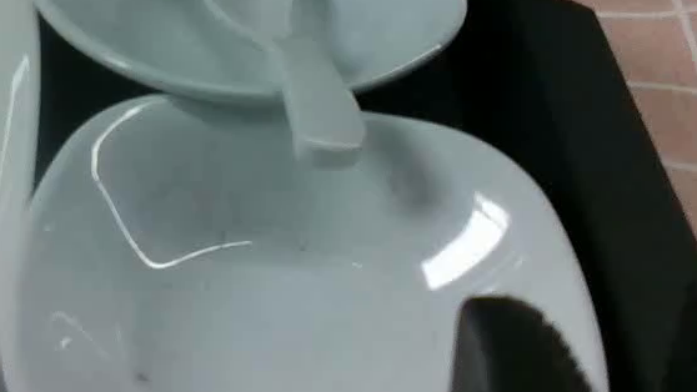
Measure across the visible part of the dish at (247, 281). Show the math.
Physical size ≈ 13.4 cm
Edges: (14, 303), (591, 303)
Apparent size = 591 - 14 = 577 px
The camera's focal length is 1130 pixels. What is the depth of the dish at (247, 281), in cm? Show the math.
Distance = focal length * physical size / apparent size = 1130 * 13.4 / 577 = 26.2 cm
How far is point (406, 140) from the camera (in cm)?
30.2
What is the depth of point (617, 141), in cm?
31.2
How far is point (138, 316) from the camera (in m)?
0.273
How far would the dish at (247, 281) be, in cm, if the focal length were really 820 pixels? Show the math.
Distance = focal length * physical size / apparent size = 820 * 13.4 / 577 = 19.0 cm
